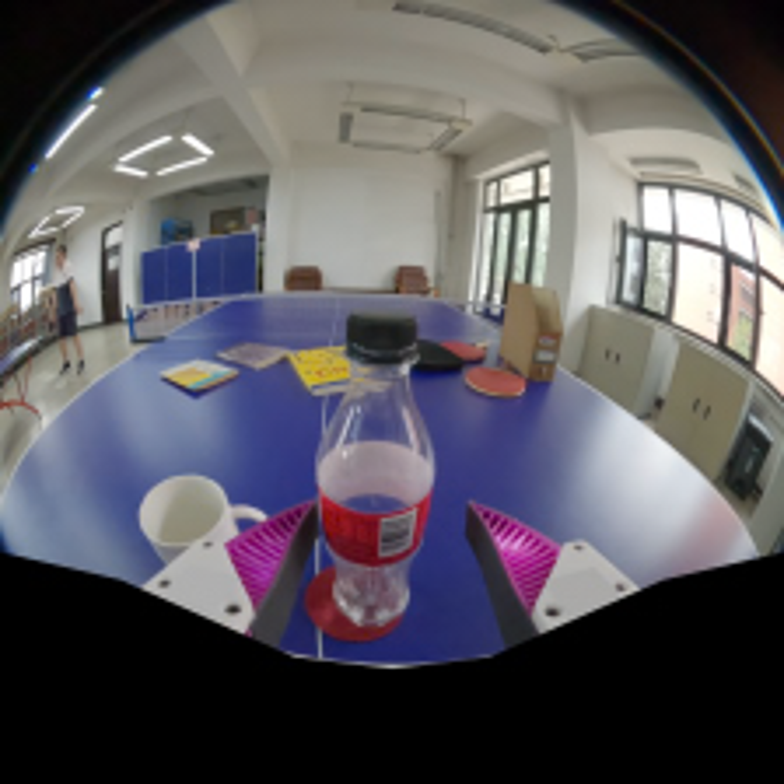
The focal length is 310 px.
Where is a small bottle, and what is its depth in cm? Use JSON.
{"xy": [372, 460], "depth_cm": 13.2}
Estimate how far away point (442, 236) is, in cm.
596.3
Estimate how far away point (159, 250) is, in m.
4.572
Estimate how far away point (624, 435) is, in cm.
52.7
